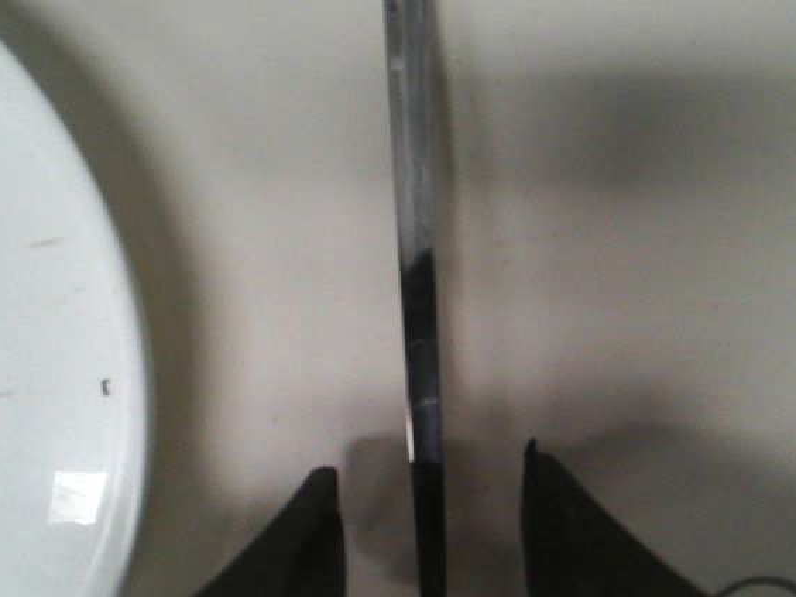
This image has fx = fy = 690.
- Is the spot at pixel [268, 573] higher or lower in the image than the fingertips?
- The spot at pixel [268, 573] is lower in the image.
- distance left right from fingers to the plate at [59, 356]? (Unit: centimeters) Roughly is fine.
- Roughly 7 cm to the left.
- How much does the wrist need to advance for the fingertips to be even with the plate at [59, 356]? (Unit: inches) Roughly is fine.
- Around 1 in to go.
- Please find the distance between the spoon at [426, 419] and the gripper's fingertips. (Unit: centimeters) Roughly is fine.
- I estimate 2 cm.
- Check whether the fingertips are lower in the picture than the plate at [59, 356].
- Yes.
